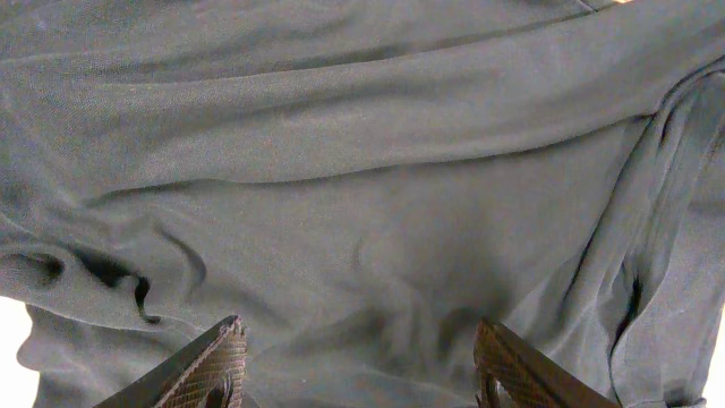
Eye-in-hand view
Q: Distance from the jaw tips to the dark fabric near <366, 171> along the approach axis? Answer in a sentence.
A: That'd be 16.3 cm.
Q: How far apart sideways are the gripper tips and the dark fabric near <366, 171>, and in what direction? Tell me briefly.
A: Should be 0.3 cm to the right.
